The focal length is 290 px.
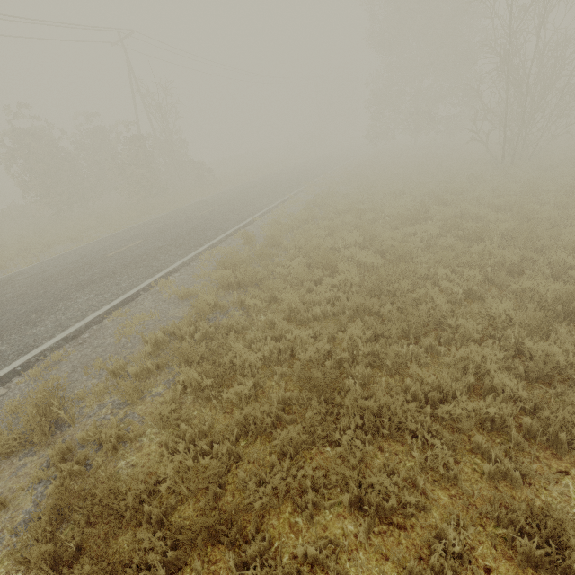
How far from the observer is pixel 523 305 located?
18.5 ft

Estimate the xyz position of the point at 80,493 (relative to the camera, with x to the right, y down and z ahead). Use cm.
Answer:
(-243, 242, 338)

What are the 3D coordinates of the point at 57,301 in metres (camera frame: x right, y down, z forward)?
(-6.54, 0.40, 8.16)

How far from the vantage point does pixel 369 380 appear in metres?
4.70

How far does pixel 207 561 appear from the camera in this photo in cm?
296

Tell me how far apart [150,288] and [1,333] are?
3.42 m

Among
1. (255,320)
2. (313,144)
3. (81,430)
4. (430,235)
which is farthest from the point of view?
(313,144)

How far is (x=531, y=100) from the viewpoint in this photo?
49.4 feet

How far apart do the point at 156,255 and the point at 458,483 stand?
10.6 m

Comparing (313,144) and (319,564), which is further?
(313,144)

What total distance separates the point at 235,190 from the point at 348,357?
1970cm

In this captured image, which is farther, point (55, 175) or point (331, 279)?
point (55, 175)

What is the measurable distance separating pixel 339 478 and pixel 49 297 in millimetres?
9388

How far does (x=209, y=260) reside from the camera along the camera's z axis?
10.0 meters

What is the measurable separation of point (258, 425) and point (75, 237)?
52.9 ft

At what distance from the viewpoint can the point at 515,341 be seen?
4762 mm

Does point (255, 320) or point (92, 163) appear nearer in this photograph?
point (255, 320)

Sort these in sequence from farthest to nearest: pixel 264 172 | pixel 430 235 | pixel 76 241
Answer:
pixel 264 172 > pixel 76 241 > pixel 430 235

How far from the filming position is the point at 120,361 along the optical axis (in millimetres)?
5344

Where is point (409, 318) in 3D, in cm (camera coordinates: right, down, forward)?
(222, 57, 524)

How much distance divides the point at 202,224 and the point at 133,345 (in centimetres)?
889

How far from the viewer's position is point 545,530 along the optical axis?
254 centimetres

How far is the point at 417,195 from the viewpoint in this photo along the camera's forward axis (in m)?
13.6
